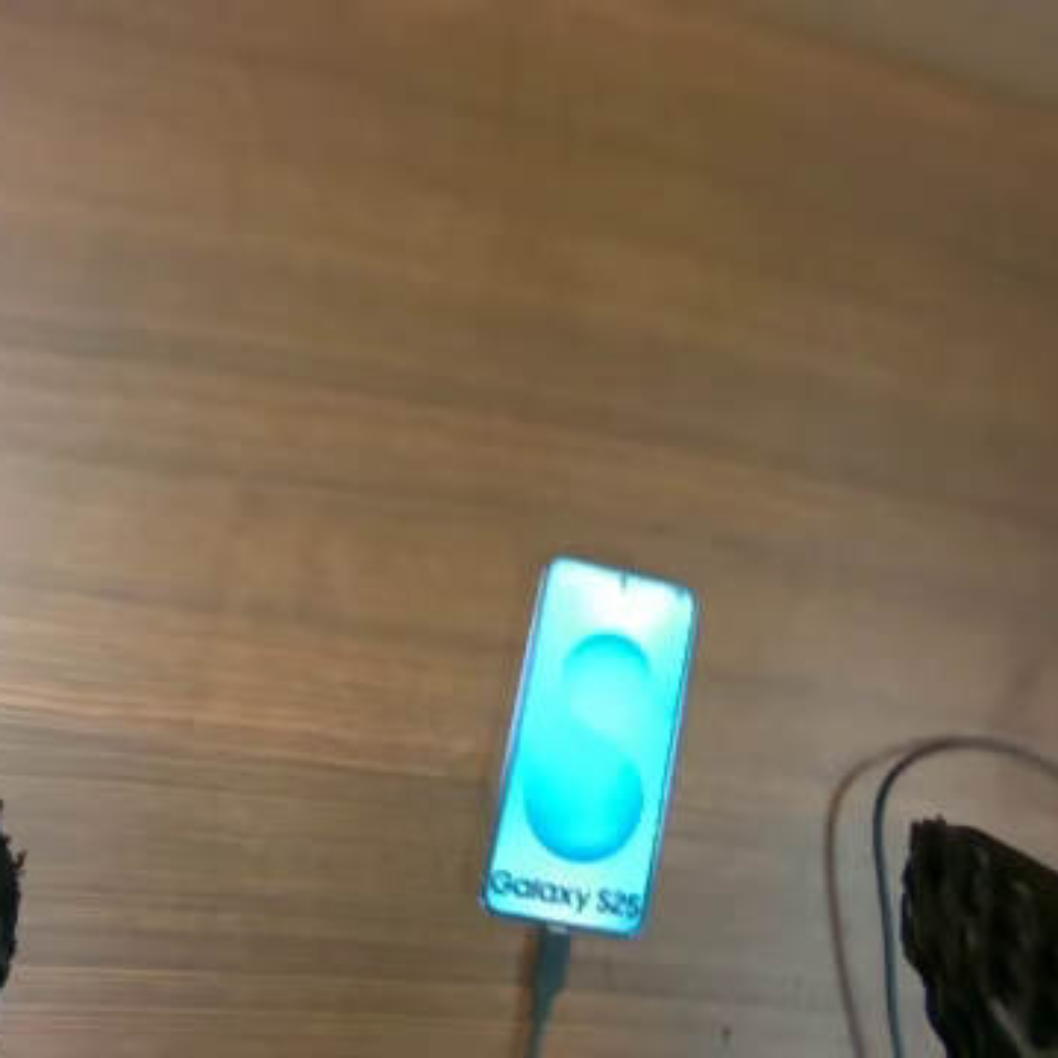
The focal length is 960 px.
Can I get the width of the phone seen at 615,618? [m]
0.070 metres
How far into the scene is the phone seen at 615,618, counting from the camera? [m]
0.407 metres
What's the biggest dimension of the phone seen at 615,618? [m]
0.146 metres
